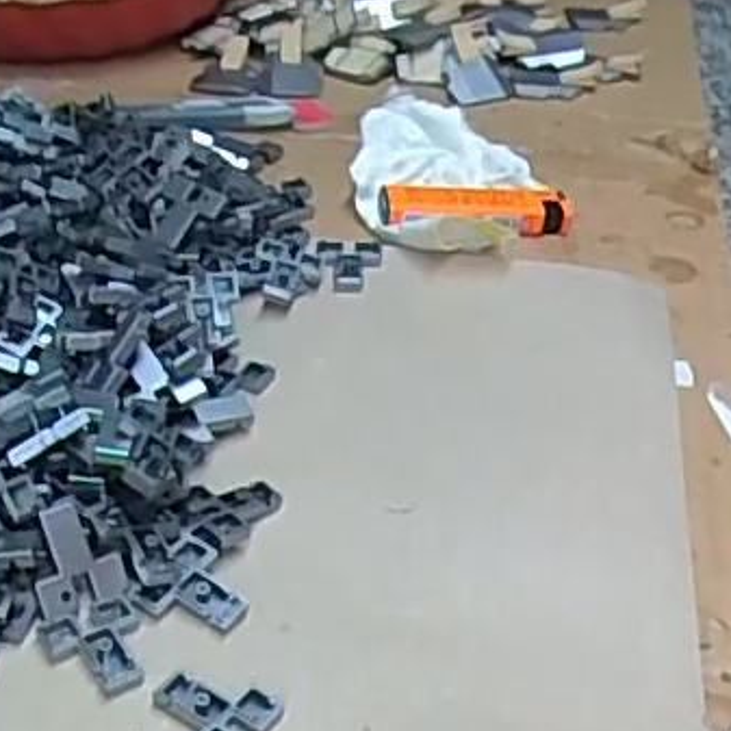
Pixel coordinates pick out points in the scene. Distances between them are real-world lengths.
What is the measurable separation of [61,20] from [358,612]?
404mm

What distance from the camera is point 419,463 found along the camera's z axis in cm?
40.3

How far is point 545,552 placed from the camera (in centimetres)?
37.9

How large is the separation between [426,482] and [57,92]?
0.35 m

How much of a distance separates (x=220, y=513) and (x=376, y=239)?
0.18 metres

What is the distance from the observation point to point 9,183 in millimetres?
483

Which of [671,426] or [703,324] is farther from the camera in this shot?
[703,324]

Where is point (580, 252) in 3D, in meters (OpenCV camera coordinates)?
(0.090, -0.047, 0.512)

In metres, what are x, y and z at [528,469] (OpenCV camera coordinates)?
(0.054, 0.034, 0.406)

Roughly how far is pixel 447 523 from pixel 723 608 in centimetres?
8.5

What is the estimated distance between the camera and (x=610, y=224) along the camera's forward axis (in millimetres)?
533

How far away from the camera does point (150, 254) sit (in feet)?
1.46

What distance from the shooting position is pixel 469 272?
1.622 feet

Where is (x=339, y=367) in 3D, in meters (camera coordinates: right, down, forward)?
(-0.010, 0.001, 0.444)

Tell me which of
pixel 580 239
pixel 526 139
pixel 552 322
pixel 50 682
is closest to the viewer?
pixel 50 682

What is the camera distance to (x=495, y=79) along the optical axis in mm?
667

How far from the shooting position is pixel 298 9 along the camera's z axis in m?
0.68

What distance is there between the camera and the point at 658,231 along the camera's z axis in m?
0.53

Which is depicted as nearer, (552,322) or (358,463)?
(358,463)

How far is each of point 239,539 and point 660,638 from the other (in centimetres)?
12.6

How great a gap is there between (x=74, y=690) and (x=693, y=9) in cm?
64.1

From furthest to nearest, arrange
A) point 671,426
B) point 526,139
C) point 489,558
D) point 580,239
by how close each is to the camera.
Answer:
point 526,139 > point 580,239 > point 671,426 > point 489,558

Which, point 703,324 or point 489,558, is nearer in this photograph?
point 489,558
